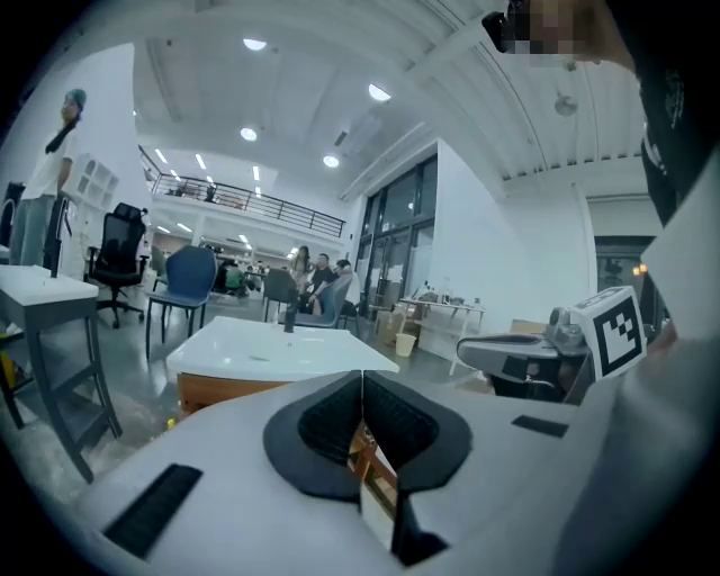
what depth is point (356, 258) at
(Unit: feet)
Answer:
19.3 feet.
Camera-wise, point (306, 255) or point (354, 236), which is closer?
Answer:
Point (306, 255) is closest.
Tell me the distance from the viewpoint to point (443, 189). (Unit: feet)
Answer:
Estimated at 9.3 feet.
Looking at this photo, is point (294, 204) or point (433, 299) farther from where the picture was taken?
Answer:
Point (294, 204) is deeper.
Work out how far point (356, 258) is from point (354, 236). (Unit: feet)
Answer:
I get 2.5 feet.
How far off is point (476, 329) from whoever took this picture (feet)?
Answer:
Point (476, 329) sits about 5.9 feet away.
